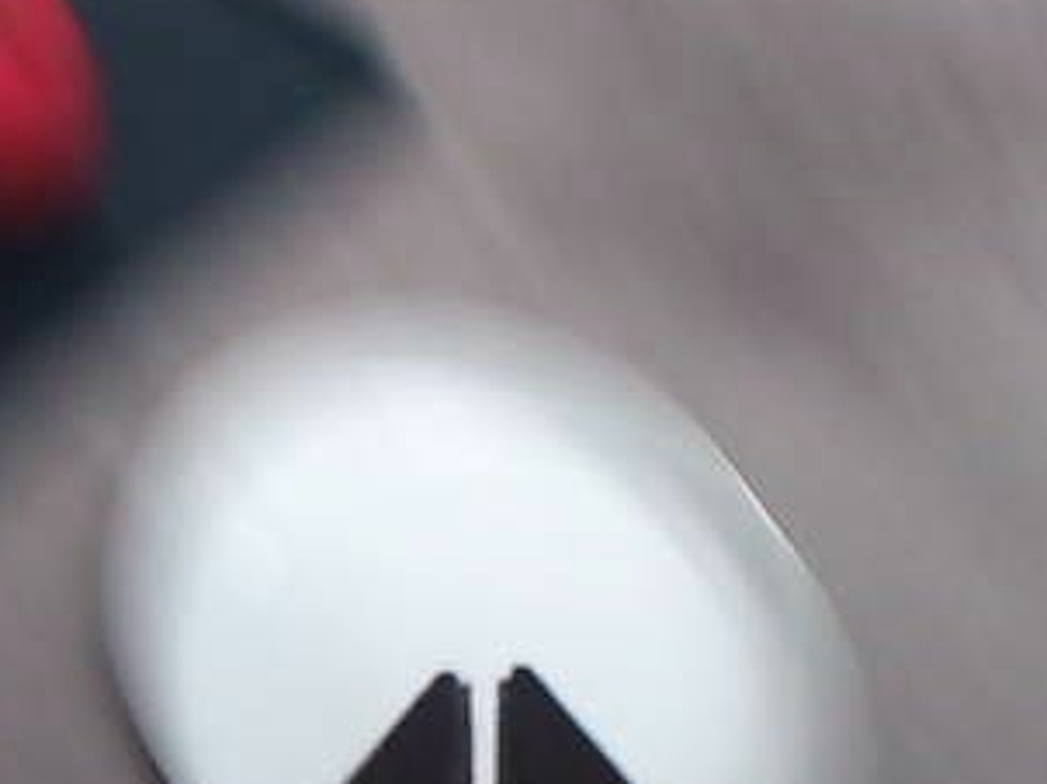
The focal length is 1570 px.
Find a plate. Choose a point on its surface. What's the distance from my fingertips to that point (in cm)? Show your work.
Where the fingertips would meet: at (499, 716), depth: about 12.3 cm
Plate: at (497, 584), depth: about 45.1 cm
Ahead = object depth - fingertip depth = 45.1 - 12.3 = 32.8 cm
Right of the fingertips: about 0.2 cm
Down from the fingertips: about 4.1 cm
Distance = sqrt(ahead^2 + right^2 + down^2) = sqrt(32.8^2 + 0.2^2 + 4.1^2) = 33.1 cm
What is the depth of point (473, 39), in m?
0.62
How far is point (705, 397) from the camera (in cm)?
51.4
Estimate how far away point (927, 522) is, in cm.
49.3
